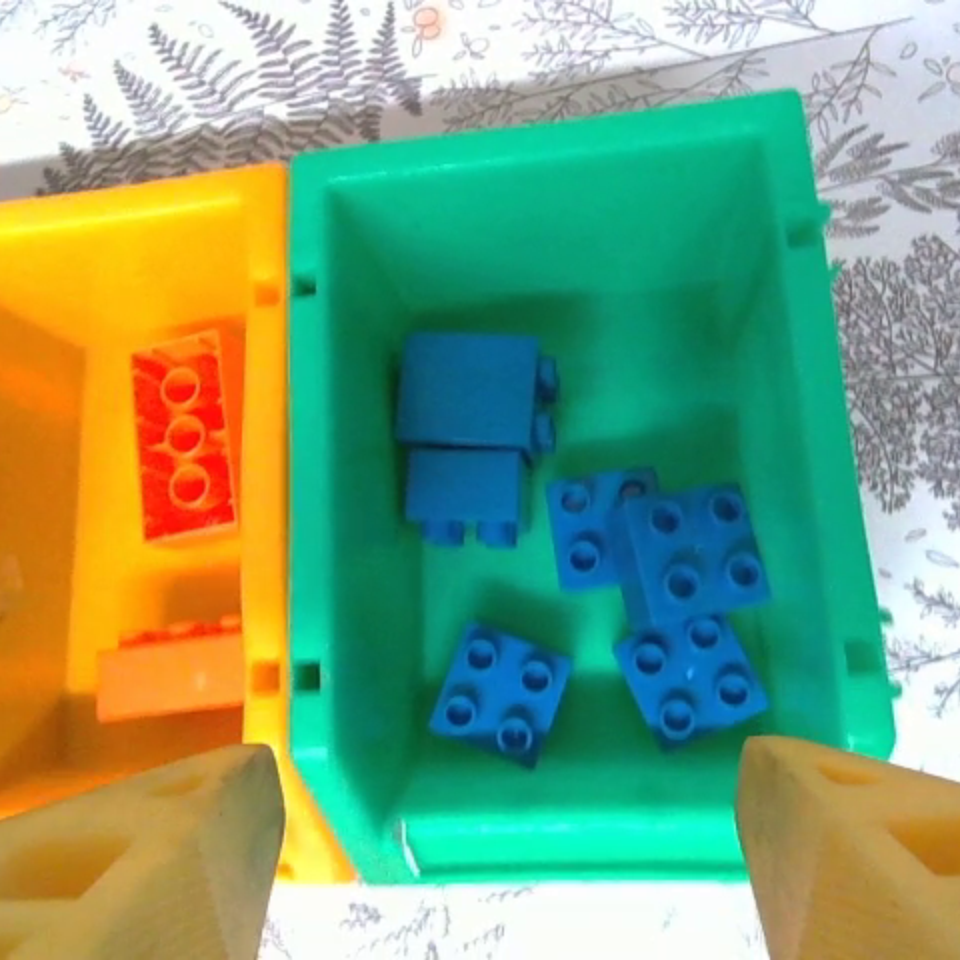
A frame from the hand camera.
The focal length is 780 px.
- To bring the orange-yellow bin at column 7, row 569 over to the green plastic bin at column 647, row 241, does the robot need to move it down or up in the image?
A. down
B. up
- B. up
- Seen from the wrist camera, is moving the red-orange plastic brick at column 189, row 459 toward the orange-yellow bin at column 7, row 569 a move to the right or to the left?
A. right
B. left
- B. left
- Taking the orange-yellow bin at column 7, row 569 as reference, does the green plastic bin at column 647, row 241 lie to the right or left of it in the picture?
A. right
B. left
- A. right
